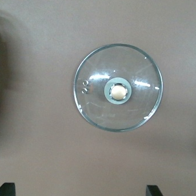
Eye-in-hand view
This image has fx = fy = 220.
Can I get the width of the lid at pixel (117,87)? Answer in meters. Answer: 0.242 meters
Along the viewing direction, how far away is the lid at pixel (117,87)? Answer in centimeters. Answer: 55.1 centimeters
